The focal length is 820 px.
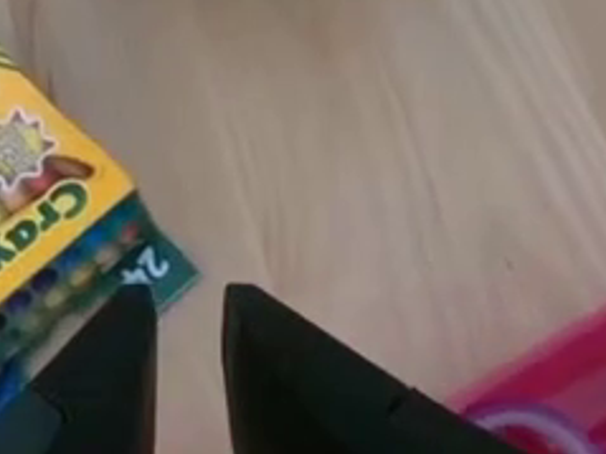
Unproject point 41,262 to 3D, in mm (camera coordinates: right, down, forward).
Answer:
(-60, 9, 185)

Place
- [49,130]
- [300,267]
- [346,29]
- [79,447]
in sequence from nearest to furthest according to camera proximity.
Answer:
[79,447]
[49,130]
[300,267]
[346,29]

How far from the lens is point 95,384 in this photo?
0.074 metres

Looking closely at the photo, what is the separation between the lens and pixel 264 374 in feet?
0.286

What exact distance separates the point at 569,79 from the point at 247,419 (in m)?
0.174

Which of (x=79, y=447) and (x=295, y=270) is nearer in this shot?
(x=79, y=447)

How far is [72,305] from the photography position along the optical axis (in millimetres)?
207

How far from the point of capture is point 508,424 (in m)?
0.191

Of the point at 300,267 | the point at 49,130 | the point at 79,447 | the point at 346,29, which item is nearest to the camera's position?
the point at 79,447

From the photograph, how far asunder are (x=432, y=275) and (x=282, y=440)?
142mm

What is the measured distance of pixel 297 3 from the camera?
0.796ft

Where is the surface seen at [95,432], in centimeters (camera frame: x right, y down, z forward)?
(-1.7, 1.7, 6.5)

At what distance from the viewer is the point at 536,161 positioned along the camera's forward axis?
23.1 centimetres

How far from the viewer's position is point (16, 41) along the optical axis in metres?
0.235

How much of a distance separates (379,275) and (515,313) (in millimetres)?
33

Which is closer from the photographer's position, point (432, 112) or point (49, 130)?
point (49, 130)

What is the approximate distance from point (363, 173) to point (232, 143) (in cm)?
3.6

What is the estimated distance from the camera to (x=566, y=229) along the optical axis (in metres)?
0.226

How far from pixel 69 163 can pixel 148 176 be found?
32 mm

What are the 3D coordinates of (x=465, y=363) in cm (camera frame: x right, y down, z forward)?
(3.7, 3.2, 21.4)

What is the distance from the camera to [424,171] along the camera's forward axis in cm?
22.9

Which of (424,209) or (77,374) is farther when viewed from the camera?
(424,209)

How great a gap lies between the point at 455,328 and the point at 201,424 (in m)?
0.066
